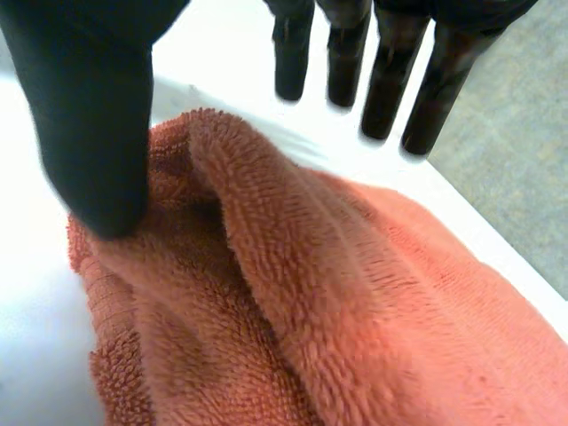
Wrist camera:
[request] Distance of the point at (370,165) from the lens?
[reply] 0.526 m
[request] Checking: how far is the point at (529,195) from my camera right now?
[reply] 0.595 m
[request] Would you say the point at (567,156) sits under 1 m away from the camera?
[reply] Yes
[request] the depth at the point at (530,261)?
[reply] 0.573 m
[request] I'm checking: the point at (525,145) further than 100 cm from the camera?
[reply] No
